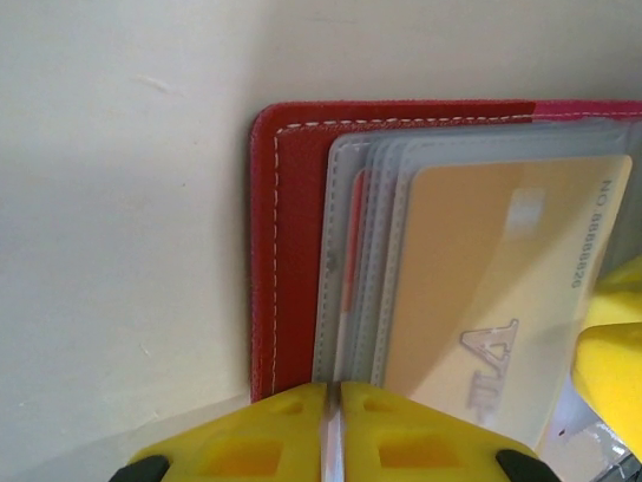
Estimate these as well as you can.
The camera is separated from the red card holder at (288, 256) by 3.0in.
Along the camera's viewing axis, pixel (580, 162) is 3.9in out.
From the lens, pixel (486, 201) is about 3.5in away.
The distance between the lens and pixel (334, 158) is 2.8in.
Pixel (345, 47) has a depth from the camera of 2.9in.
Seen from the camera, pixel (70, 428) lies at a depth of 2.8in.
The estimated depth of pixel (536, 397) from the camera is 4.9in.
